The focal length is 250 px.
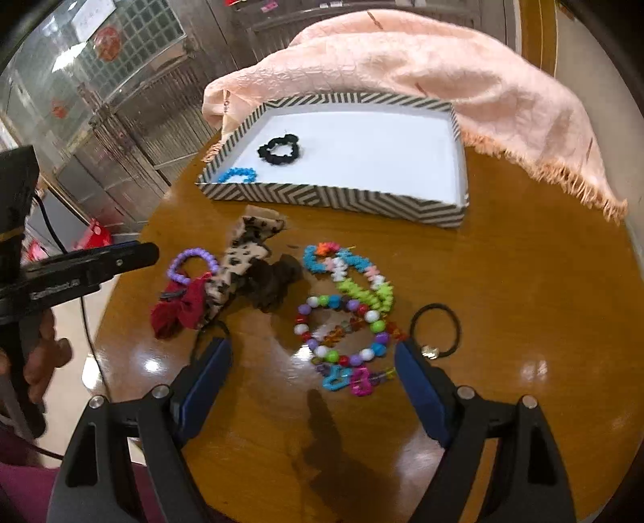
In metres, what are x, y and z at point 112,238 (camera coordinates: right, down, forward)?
(-2.076, -0.383, 1.935)

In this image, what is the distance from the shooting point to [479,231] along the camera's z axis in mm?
206

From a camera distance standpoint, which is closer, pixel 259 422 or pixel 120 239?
pixel 259 422

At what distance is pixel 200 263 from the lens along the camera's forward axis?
0.273m

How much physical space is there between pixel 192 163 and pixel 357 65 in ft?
1.164

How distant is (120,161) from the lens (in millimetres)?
1008

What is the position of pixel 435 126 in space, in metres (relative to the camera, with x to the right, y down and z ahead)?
(0.185, -0.222, 0.286)

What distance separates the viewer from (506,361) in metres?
0.147

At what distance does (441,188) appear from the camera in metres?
0.237

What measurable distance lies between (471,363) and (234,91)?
55.2cm

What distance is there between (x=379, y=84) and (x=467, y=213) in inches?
9.82

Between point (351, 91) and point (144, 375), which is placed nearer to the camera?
point (144, 375)

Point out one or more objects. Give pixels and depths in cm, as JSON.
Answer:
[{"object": "gold charm", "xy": [430, 352], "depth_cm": 16.7}]

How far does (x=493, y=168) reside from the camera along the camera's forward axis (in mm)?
240

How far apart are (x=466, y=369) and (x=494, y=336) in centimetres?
3.9

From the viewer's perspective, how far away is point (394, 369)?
16.8 centimetres

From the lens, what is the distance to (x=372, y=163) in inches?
10.89

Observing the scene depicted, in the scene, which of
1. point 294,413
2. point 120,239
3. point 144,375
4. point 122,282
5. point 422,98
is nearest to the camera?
point 294,413
